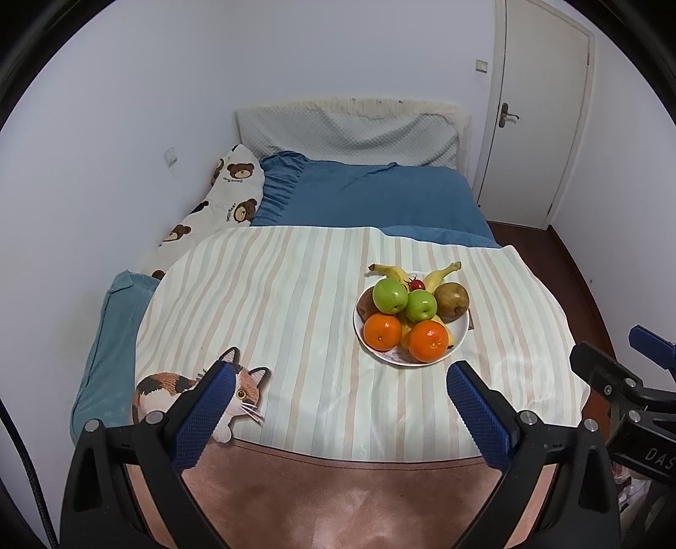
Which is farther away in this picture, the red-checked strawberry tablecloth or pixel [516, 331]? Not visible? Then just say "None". None
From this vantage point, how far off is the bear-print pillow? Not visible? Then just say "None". approx. 1196 millimetres
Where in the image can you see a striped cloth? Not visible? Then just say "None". [296, 304]
